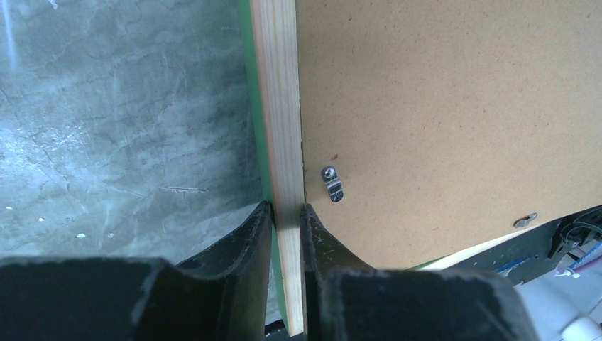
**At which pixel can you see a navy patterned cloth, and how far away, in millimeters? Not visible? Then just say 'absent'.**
absent

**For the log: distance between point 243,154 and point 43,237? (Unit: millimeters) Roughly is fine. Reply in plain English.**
About 88 millimeters, straight-line.

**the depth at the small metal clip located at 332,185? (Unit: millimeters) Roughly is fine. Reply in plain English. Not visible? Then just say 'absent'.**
Roughly 158 millimeters.

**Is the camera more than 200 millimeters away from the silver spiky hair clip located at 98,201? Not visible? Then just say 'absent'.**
absent

